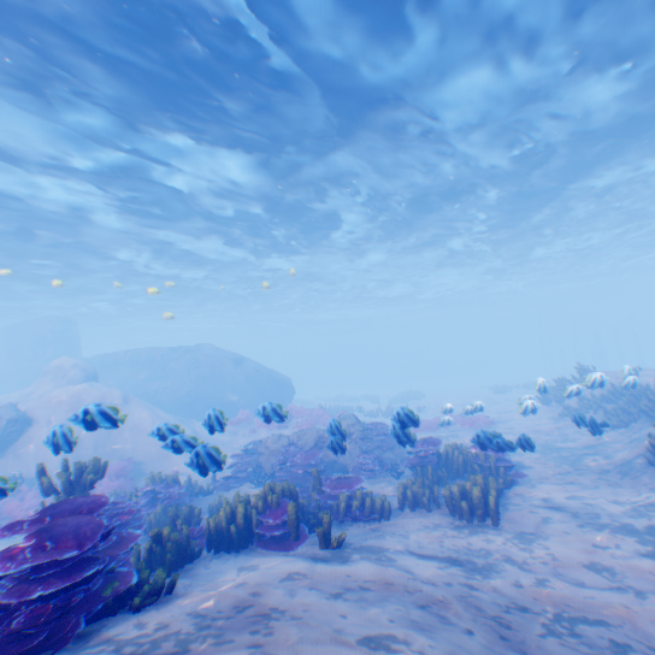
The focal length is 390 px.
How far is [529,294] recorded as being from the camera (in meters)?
60.9

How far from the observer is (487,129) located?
15756mm

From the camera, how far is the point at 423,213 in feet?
79.0

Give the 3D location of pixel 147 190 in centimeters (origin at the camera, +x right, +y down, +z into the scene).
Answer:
(-842, -642, 1852)

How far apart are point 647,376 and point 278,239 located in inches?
838

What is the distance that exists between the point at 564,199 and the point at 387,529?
79.2 ft

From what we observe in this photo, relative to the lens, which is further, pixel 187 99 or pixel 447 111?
pixel 447 111

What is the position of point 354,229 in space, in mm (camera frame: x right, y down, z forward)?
(1849, -6546, 25746)

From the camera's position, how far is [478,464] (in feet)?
34.7

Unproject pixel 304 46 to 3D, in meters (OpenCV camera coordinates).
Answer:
(-0.65, -8.03, 11.13)

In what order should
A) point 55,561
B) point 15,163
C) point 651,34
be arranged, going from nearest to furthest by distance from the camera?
point 55,561
point 651,34
point 15,163

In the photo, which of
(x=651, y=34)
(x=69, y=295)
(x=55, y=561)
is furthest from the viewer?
(x=69, y=295)

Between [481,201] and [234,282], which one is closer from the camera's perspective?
[481,201]

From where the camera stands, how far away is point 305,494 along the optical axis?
404 inches

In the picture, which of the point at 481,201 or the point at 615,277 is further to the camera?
the point at 615,277

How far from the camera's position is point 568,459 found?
38.0 feet

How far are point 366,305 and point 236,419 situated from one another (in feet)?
127

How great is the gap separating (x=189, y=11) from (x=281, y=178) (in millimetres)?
8667

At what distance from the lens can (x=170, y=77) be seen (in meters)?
11.9

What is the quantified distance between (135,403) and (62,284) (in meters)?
6.04

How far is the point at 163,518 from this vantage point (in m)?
8.96

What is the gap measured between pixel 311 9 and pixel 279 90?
9.92 ft

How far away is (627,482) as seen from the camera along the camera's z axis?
907 cm
